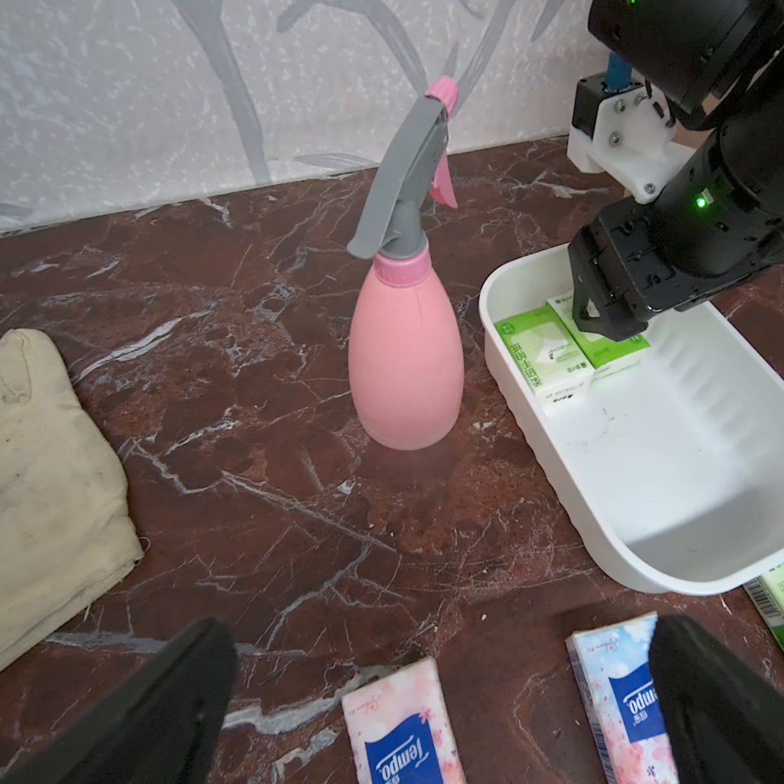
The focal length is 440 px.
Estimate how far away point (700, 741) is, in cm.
8.0
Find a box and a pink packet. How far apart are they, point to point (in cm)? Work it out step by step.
Box: at (606, 651), depth ≈ 24.2 cm
Pink packet: at (392, 711), depth ≈ 22.4 cm
Offset across the image ≈ 11.7 cm
Depth offset = 24.2 − 22.4 = 1.8 cm
Distance = √(offset across the image² + depth offset²) = √(11.7² + 1.8²) = 11.8 cm
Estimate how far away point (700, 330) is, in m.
0.33
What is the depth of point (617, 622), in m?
0.28
